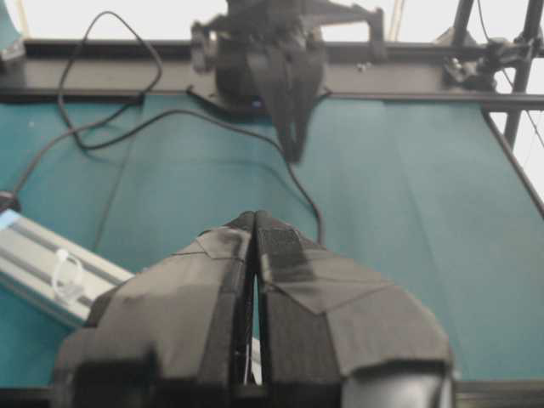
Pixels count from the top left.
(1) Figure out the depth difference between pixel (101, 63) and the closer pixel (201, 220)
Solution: Approx. 0.282 m.
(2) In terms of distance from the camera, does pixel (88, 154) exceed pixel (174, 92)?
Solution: Nope.
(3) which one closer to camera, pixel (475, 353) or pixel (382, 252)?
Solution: Pixel (475, 353).
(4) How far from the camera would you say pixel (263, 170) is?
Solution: Approx. 0.635 m.
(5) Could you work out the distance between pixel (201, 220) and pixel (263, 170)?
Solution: Approx. 0.110 m.
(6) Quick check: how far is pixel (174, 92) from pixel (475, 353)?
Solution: Approx. 0.529 m.
